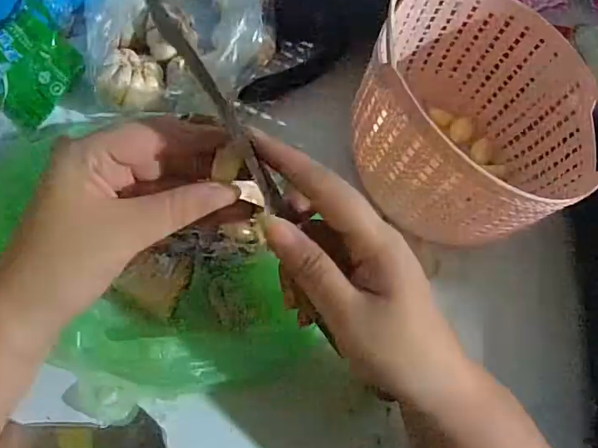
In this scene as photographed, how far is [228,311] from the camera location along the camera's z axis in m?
0.317

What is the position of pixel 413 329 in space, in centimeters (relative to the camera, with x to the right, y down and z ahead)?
(5.5, 5.0, 23.6)

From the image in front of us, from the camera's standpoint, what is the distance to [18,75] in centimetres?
32.9

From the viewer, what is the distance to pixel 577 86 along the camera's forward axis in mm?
350

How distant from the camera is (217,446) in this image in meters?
0.290

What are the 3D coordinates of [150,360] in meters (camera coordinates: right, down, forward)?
(-0.084, 0.077, 0.274)

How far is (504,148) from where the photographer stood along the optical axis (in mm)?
426

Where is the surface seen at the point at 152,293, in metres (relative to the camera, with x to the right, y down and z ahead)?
(-0.087, 0.041, 0.296)

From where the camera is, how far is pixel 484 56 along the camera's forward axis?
15.63 inches

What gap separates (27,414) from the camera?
0.277m

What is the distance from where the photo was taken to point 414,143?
0.962 feet

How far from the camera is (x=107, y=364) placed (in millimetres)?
274
